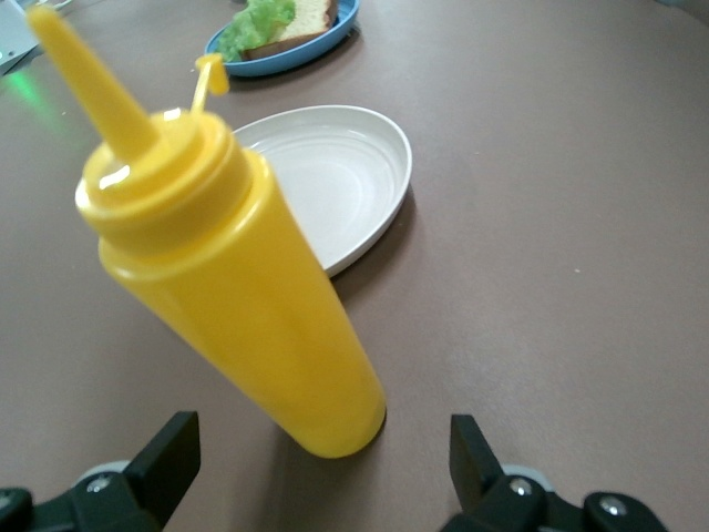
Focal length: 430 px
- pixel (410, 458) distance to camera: 18.4 centimeters.
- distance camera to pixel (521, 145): 30.2 centimeters.
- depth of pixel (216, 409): 22.4 centimeters.
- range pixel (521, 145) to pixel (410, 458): 22.5 centimeters.
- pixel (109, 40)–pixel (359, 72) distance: 60.0 centimeters.
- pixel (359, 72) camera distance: 44.0 centimeters.
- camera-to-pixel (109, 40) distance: 77.2 centimeters.
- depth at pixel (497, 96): 34.9 centimeters.
